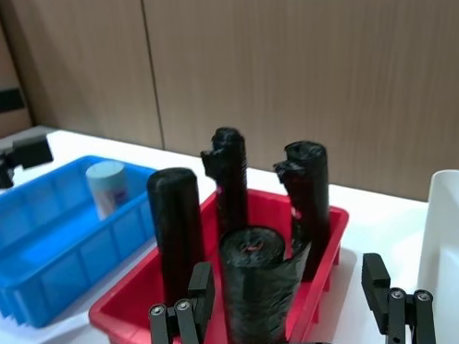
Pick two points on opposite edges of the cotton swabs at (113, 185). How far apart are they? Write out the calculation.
Physical span ~ 4.6 cm
Opposite edges: (92, 193), (126, 182)
Apparent span = sqrt((126 - 92)**2 + (193 - 182)**2) = 36 px
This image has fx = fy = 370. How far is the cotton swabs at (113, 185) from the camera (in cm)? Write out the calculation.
Distance from the camera = focal length * physical span / apparent span = 370 * 4.6 / 36 = 47.3 cm
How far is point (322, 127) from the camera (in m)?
0.608
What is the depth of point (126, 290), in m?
0.328
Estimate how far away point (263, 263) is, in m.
0.224
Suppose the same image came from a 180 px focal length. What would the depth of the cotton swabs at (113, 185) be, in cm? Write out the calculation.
Distance from the camera = focal length * physical span / apparent span = 180 * 4.6 / 36 = 23.0 cm
